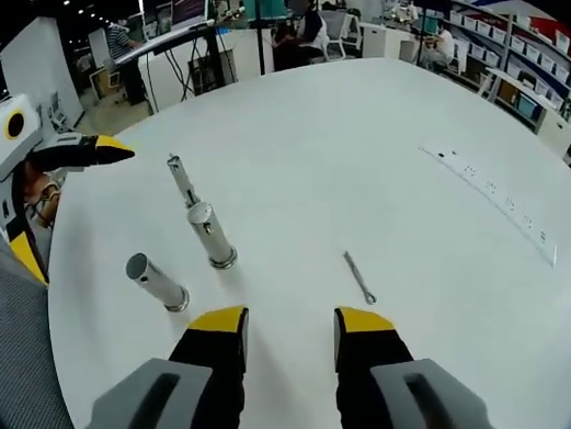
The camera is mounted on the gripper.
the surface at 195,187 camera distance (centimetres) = 26.7
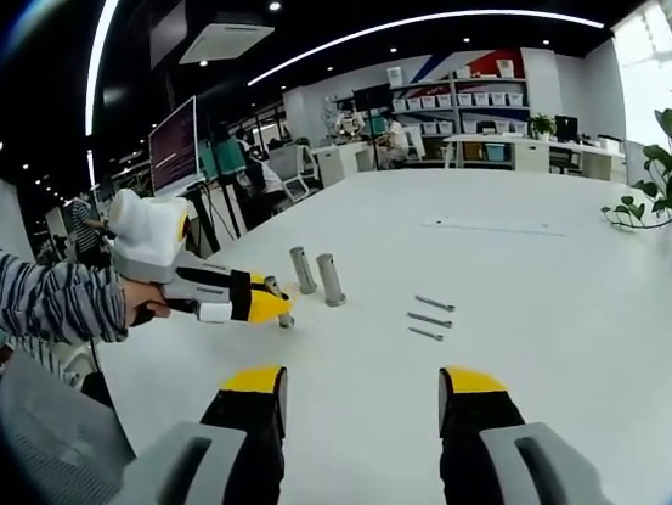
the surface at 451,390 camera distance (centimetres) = 7.2
